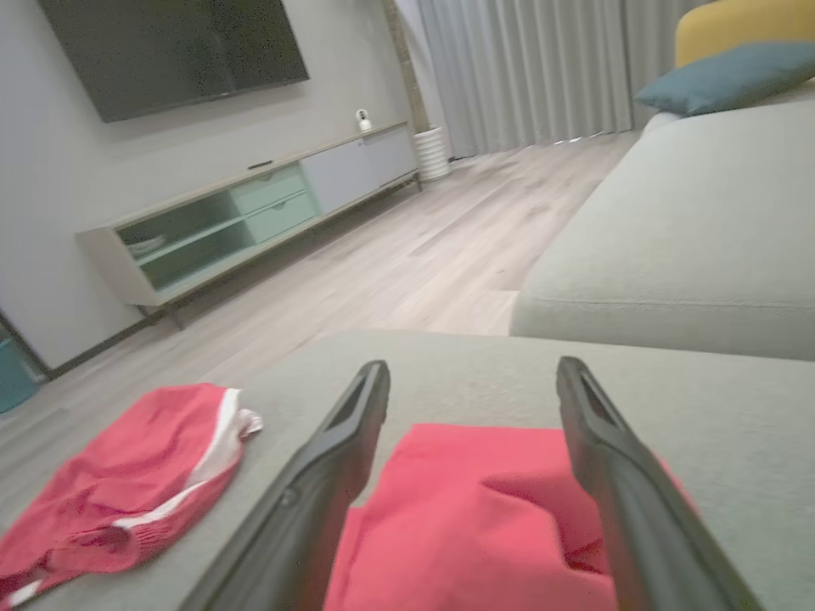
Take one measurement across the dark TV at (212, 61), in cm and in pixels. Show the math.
Actual size ≈ 118.5 cm
Edge pixels: (70, 61), (302, 61)
Apparent size = 302 − 70 = 232 px
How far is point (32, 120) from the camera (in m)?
1.607
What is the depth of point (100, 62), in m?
1.708
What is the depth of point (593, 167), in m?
2.481
